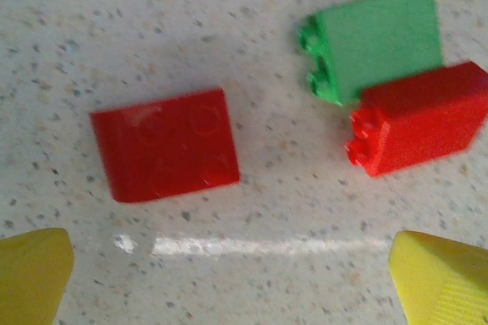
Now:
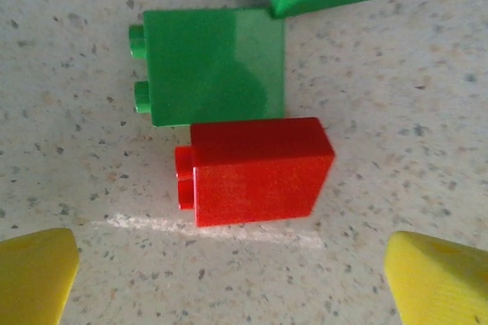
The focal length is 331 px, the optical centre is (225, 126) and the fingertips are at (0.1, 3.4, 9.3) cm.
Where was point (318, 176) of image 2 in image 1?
[486, 111]
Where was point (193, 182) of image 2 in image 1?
[380, 136]
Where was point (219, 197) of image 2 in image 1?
[399, 146]
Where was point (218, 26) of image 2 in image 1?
[378, 6]
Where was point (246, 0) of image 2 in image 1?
out of view
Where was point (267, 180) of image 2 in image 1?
[440, 123]
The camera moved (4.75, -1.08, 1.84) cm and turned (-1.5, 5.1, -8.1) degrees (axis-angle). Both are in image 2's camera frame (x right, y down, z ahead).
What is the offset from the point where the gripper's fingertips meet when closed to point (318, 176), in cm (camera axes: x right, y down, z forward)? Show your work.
Match in image 1: (486, 111)
Lens distortion: small
Without the rotation = (486, 111) rotated by (1.5, -5.1, 8.1) degrees = (441, 136)
Parallax in x = 441 - 318 = 123 px
Pixels from centre = 441 - 225 = 216 px
Depth = (focal length * move right - pixels from centre * move ahead) / parallax = (331 * 4.75 - 216 * 1.84) / 123 = (1572.25 - 397.44) / 123 = 1174.81 / 123 = 9.6 cm
Right of the camera = (x - centre x) * depth / focal length = (318 - 225) * 9.6 / 331 = 2.7 cm
Down from the camera = (y - centre y) * depth / focal length = (176 - 126) * 9.6 / 331 = 1.5 cm
Offset = (right, down, depth) - fingertips = (2.7, 1.5, 9.6) - (0.1, 3.4, 9.3) = (2.6, -1.9, 0.3) cm
Between the fingers? maybe
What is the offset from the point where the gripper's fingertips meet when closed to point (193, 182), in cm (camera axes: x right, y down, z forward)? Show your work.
Match in image 1: (380, 136)
Lens distortion: small
Without the rotation = (380, 136) rotated by (1.5, -5.1, 8.1) degrees = (343, 146)
Parallax in x = 343 - 193 = 150 px
Pixels from centre = 343 - 225 = 118 px
Depth = (focal length * move right - pixels from centre * move ahead) / parallax = (331 * 4.75 - 118 * 1.84) / 150 = (1572.25 - 217.12) / 150 = 1355.13 / 150 = 9.0 cm
Right of the camera = (x - centre x) * depth / focal length = (193 - 225) * 9.0 / 331 = -0.9 cm
Down from the camera = (y - centre y) * depth / focal length = (182 - 126) * 9.0 / 331 = 1.5 cm
Offset = (right, down, depth) - fingertips = (-0.9, 1.5, 9.0) - (0.1, 3.4, 9.3) = (-1.0, -1.9, -0.3) cm
Between the fingers? no
